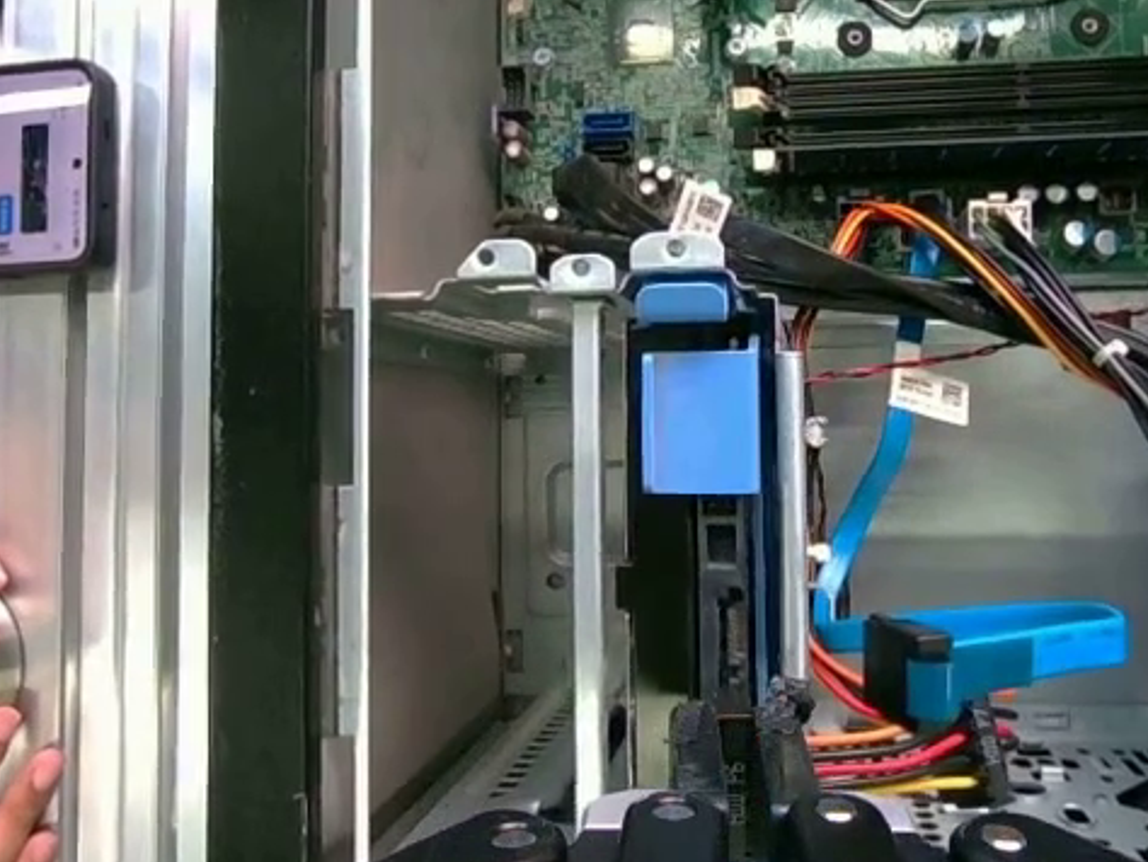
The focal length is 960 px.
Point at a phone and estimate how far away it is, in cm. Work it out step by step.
Pixel: (8, 146)
Opposite edges: (9, 66), (9, 274)
Apparent size = 274 − 66 = 208 px
Physical size ≈ 7.9 cm
Depth = focal length × physical size / apparent size = 960 × 7.9 / 208 = 36.5 cm
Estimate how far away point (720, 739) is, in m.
0.151
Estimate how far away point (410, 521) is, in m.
0.249
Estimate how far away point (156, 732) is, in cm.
35.2
